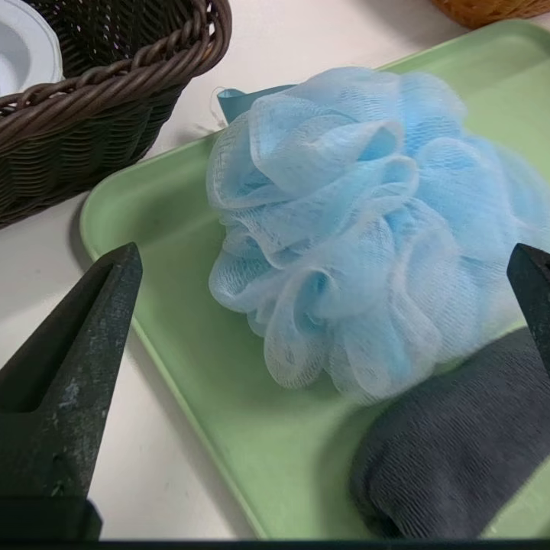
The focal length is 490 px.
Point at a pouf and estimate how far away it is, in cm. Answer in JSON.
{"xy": [360, 221], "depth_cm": 16.0}
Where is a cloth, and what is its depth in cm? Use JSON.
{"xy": [454, 451], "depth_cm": 19.1}
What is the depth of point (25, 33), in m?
0.252
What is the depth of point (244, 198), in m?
0.186
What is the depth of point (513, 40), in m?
0.383
